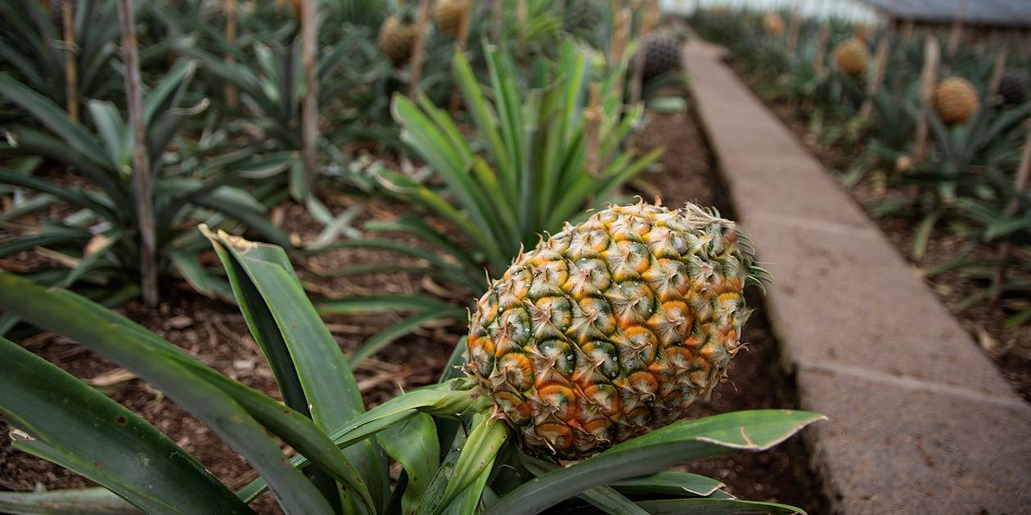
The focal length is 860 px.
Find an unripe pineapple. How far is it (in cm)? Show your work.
Pixel: (611, 327)
Edges: (494, 400), (745, 242)
Size in the image = √((745 − 494)² + (400 − 242)²) = 297 px
Real size ≈ 15.5 cm
Distance = focal length × real size ÷ size in the image = 860 × 15.5 ÷ 297 = 44.9 cm
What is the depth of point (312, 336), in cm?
47.8
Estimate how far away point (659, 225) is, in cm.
46.0
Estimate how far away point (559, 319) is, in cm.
44.4
